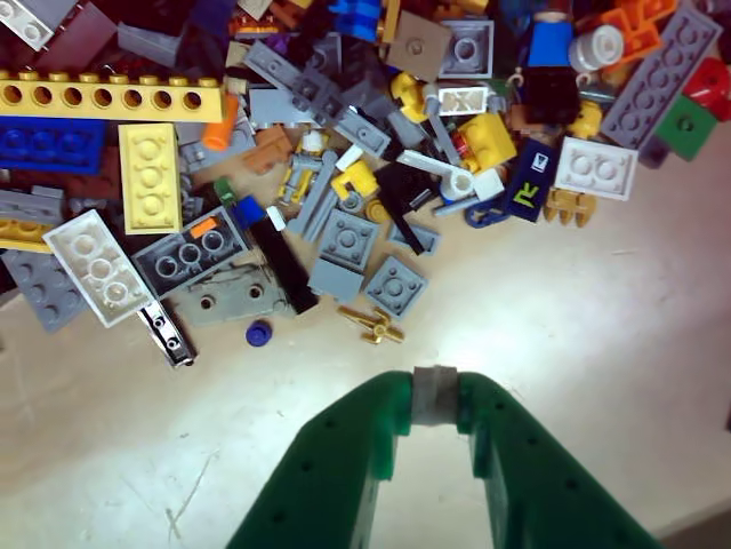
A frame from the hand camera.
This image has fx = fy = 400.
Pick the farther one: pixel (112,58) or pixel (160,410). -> Pixel (160,410)
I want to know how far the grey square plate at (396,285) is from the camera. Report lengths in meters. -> 0.140 metres
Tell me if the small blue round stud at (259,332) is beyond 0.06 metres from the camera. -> Yes
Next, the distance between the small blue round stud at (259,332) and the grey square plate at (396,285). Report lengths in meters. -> 0.050 metres
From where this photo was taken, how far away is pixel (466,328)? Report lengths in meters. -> 0.150 metres
